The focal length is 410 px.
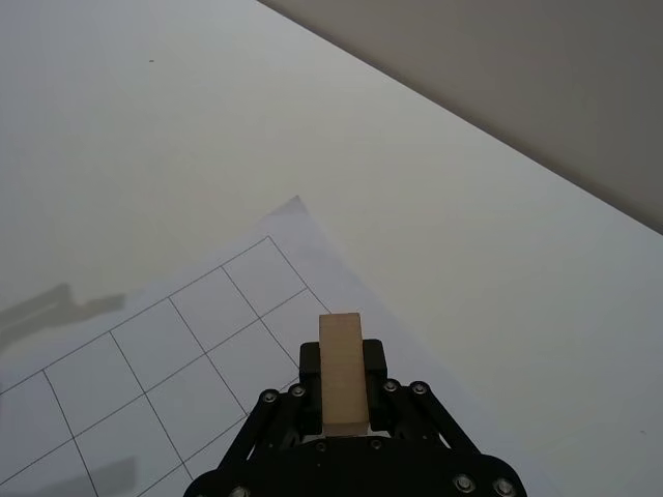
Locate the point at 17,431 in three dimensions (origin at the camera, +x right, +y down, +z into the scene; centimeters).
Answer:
(-14.4, 8.4, 18.7)

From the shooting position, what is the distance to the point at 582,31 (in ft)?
0.804

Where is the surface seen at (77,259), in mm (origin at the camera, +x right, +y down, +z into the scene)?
(-147, 6, 236)

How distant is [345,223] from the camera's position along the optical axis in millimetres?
257

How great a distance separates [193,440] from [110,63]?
301 millimetres

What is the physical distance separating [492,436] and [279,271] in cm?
14.0

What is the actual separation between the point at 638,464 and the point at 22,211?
0.368 m

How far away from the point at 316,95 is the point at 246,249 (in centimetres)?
14.3

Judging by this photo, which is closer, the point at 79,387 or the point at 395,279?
the point at 79,387

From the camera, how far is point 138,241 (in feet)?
0.799

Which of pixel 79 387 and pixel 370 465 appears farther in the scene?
pixel 79 387

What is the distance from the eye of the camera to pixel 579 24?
24.4cm

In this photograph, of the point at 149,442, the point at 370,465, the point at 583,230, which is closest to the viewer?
the point at 370,465

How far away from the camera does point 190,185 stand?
267 millimetres

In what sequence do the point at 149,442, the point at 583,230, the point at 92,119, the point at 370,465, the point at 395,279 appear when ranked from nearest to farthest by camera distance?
1. the point at 370,465
2. the point at 149,442
3. the point at 395,279
4. the point at 583,230
5. the point at 92,119

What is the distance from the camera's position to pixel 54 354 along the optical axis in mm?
205

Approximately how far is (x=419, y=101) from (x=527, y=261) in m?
0.147

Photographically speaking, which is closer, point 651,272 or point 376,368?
point 376,368

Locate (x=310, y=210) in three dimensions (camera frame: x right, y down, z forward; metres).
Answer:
(-0.012, -0.024, 0.260)

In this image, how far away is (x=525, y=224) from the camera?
263 mm

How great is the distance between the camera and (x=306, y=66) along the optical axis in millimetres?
333

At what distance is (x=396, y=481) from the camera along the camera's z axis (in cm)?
10.0

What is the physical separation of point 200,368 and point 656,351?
0.246 m
